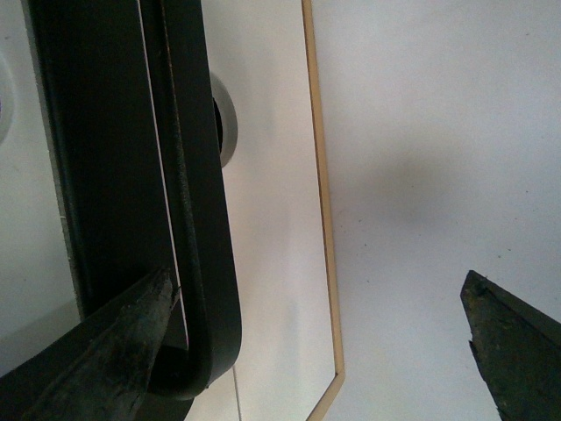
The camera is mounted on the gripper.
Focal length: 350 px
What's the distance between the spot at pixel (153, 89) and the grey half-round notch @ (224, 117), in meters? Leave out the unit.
0.060

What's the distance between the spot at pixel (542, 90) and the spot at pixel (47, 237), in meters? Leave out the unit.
0.213

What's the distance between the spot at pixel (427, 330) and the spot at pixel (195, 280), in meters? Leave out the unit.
0.183

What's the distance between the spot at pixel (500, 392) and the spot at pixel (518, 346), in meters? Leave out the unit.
0.016

